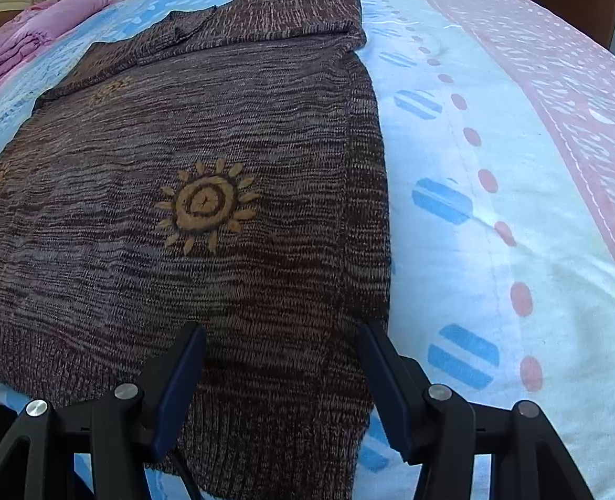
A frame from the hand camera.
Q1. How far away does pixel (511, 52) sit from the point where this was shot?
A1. around 22 centimeters

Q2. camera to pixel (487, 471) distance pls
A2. around 9 centimeters

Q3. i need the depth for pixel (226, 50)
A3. around 25 centimeters

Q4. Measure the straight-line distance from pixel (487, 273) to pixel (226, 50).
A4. around 28 centimeters

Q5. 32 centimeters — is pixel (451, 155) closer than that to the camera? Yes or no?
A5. yes

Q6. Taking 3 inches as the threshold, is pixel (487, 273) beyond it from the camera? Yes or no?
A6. yes

